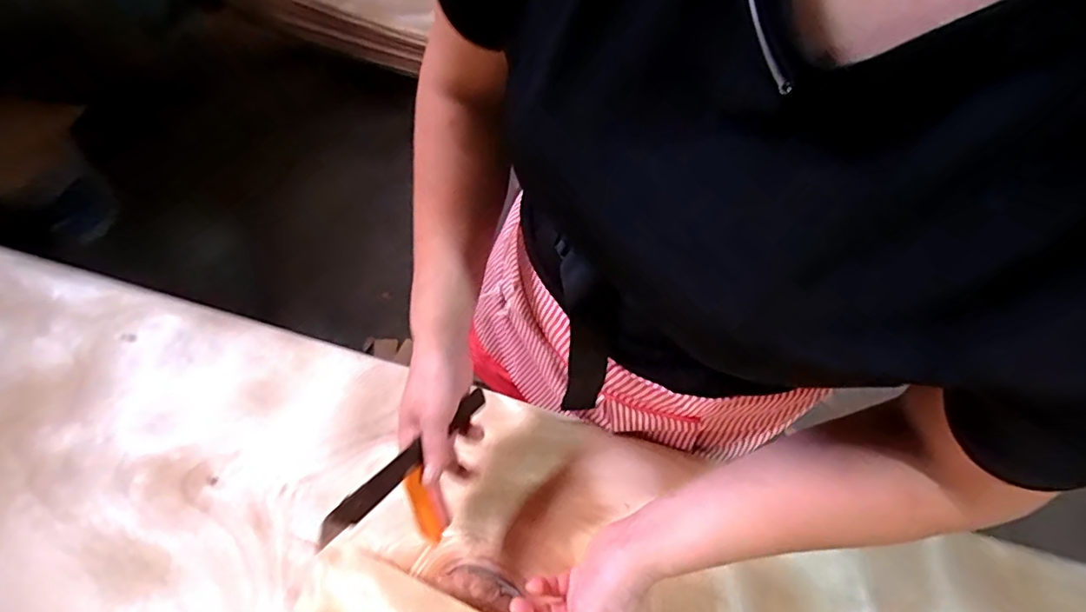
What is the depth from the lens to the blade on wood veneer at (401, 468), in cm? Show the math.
Edges: (318, 540), (484, 397)
Physical span across the line of sight ≈ 16.9 cm
Span in the image = √((484 - 318)² + (540 - 397)²) = 219 px
Focal length ≈ 550 px
Depth = focal length · physical span / span in the image = 550 · 16.9 / 219 = 42.4 cm
